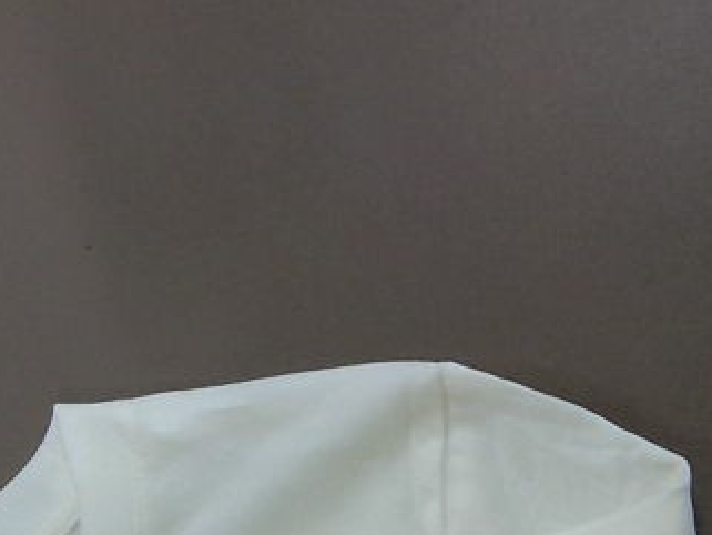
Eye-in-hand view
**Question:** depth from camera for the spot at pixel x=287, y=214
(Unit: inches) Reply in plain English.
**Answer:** Close to 13.1 inches.

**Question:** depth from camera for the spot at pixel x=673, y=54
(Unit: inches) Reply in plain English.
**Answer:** Close to 11.5 inches.

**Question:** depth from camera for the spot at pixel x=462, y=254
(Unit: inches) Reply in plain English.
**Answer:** Close to 12.2 inches.

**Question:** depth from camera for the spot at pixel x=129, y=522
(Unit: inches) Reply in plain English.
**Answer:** Close to 13.2 inches.

